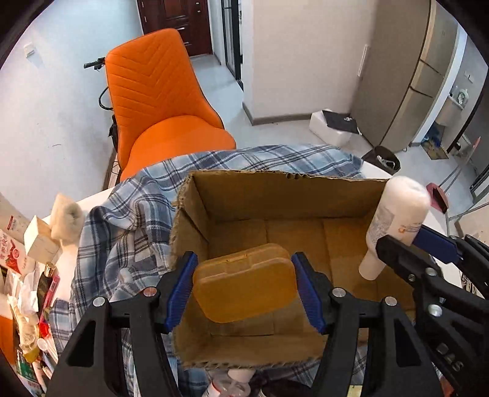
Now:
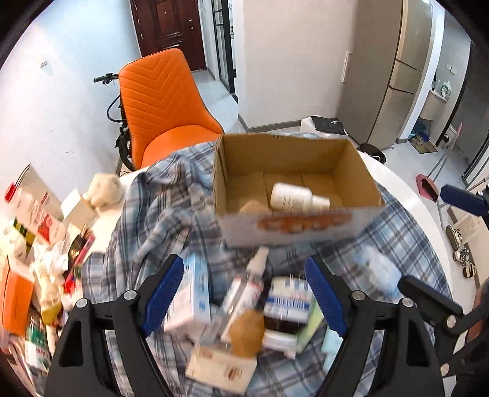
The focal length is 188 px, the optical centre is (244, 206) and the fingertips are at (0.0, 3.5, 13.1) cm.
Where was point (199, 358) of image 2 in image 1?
out of view
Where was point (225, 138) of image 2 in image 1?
[198, 177]
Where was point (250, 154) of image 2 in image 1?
[241, 197]
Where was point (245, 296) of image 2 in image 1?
out of view
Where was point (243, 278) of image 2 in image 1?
[223, 389]
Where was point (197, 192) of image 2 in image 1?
[160, 256]
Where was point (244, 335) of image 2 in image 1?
out of view
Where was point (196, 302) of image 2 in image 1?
out of view
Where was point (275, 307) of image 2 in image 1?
out of view
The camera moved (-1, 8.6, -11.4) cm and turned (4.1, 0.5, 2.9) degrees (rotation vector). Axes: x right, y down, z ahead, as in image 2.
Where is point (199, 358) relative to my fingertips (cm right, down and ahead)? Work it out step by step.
Match in image 1: out of view, so can't triangulate
Estimated depth ≈ 15.4 cm
Right of the camera ≈ -5.1 cm
Down from the camera ≈ 17.0 cm
Offset = (right, down, depth) - fingertips = (-5.1, 17.0, 15.4) - (0.0, 3.5, 13.1) = (-5.1, 13.5, 2.3) cm
If I closed now, would that point be between the fingertips? no
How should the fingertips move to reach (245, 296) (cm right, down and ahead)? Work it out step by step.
Match in image 1: out of view, so can't triangulate
Estimated depth ≈ 19.3 cm
Right of the camera ≈ 0.1 cm
Down from the camera ≈ 10.1 cm
Offset = (right, down, depth) - fingertips = (0.1, 10.1, 19.3) - (0.0, 3.5, 13.1) = (0.1, 6.6, 6.2) cm
If I closed now, would that point be between the fingertips? no
